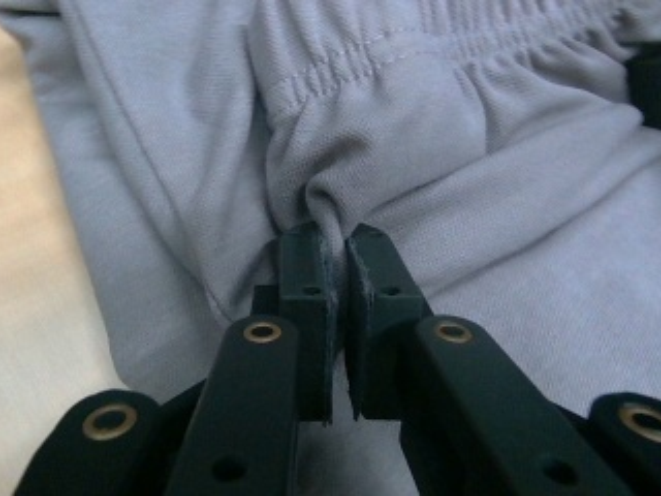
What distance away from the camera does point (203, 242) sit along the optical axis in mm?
92

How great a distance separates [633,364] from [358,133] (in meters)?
0.088

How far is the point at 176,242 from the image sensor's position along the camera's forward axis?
0.094m

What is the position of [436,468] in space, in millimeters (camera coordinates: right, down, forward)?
(15, 32, 67)

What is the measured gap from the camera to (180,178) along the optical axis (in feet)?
0.321

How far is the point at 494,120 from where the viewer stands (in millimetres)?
132

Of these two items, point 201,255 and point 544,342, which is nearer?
point 201,255

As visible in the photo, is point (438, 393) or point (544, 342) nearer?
point (438, 393)

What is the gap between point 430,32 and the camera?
14.4cm

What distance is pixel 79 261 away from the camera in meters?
0.096

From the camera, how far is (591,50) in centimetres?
15.1

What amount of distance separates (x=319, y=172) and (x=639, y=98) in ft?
0.350

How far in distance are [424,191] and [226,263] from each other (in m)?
0.051

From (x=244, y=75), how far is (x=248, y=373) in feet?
0.283

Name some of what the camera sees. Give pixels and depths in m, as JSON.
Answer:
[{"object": "gathered elastic waistband", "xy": [387, 63], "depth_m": 0.122}]

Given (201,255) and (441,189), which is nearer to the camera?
(201,255)

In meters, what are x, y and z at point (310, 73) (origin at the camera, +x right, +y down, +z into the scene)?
(-0.005, -0.045, 0.116)

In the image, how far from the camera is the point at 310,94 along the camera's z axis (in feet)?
0.373
